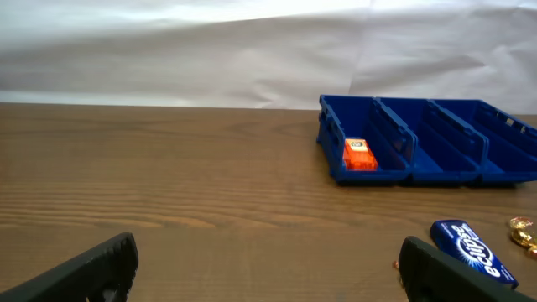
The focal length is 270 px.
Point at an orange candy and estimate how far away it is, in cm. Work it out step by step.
Location: (357, 155)
Opposite edges: (342, 154), (373, 154)
Span in pixels = 373 − 342 = 31 px
True span ≈ 4.6 cm
Distance = focal length × true span ÷ span in pixels = 270 × 4.6 ÷ 31 = 40.1 cm
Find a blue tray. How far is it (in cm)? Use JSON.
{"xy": [444, 174], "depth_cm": 37.8}
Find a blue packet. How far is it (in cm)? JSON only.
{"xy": [472, 251], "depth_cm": 27.1}
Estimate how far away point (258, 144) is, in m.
0.494
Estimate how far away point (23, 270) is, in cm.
26.9
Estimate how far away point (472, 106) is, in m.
0.478
